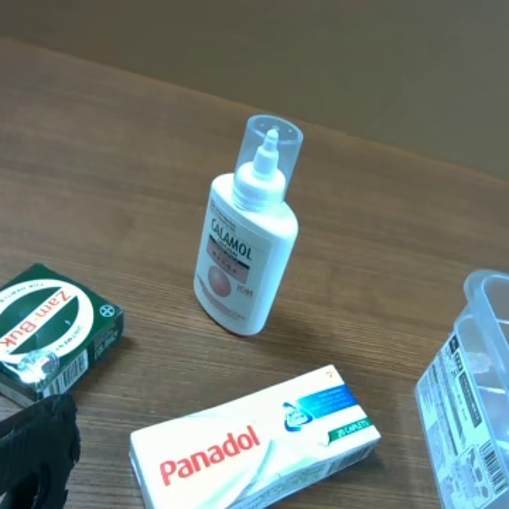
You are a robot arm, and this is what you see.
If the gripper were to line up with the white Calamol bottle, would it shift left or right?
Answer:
left
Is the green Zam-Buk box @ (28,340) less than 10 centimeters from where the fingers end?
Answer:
no
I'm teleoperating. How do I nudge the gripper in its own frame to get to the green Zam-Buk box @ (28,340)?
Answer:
left by 13.9 centimeters, down by 6.8 centimeters, forward by 11.8 centimeters
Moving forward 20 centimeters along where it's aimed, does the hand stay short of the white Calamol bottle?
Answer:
no
